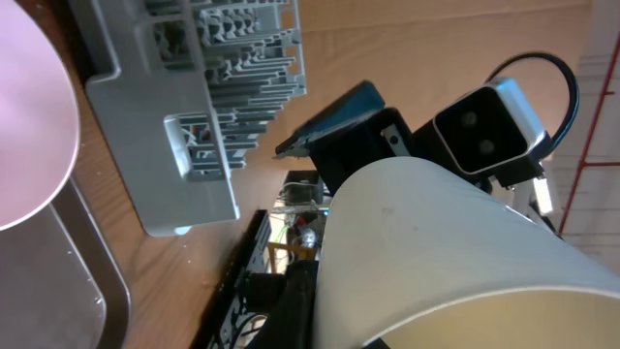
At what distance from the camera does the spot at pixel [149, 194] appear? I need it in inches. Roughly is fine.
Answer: 12 in
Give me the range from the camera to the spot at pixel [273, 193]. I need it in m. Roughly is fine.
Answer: 0.82 m
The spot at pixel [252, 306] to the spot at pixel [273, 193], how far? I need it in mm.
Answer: 365 mm
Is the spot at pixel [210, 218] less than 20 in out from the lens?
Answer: yes
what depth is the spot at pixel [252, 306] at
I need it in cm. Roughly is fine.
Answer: 49 cm
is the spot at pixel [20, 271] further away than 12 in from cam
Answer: no
